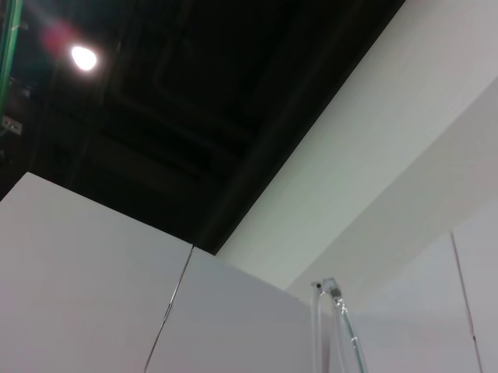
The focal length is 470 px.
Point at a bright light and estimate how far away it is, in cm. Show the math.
Position in the image: (85, 58)
Edges: (71, 52), (95, 64)
Size in pixels = sqrt((95 - 71)**2 + (64 - 52)**2) = 27 px
Physical size ~ 17.8 cm
Distance from the camera = focal length * physical size / size in pixels = 470 * 17.8 / 27 = 309.9 cm
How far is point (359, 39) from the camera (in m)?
2.53
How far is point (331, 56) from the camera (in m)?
2.62
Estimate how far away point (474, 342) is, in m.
0.66
